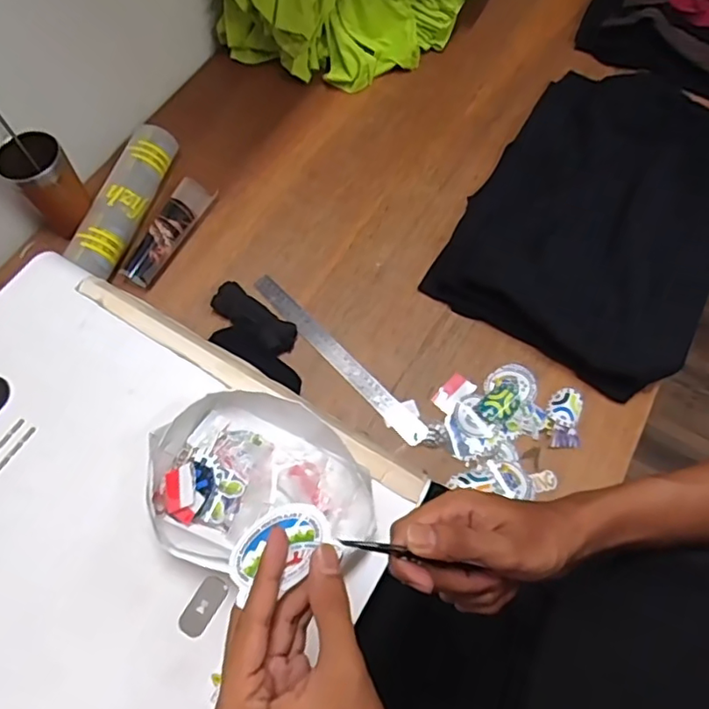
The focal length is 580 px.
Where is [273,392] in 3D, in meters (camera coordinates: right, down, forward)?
(-0.083, 0.039, 0.595)

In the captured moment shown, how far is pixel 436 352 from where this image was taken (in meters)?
0.79

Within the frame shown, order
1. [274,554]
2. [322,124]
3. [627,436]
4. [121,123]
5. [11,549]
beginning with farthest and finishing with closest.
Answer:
[121,123], [322,124], [627,436], [11,549], [274,554]

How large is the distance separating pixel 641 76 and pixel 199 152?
0.73 m

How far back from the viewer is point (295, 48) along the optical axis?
3.083 ft

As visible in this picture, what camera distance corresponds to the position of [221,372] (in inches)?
23.64

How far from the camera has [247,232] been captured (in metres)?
0.87

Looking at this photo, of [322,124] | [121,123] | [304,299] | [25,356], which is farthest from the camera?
[121,123]

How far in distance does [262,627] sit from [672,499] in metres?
0.28

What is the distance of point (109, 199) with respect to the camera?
0.83 metres

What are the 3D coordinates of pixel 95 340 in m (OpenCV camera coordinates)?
(-0.271, -0.015, 0.611)

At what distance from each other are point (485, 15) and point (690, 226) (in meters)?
0.53

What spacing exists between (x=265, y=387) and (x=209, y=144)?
52.4 centimetres

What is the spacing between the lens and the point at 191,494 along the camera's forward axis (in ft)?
1.74

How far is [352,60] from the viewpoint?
956 millimetres

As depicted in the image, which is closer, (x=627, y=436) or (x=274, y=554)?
(x=274, y=554)

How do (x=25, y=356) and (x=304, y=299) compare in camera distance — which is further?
(x=304, y=299)

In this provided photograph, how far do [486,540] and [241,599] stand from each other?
0.15m

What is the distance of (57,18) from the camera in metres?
0.90

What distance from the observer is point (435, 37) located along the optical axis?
0.99 meters

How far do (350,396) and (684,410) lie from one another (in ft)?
3.99

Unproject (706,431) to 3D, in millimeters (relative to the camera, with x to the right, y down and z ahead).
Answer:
(952, 208, 1531)
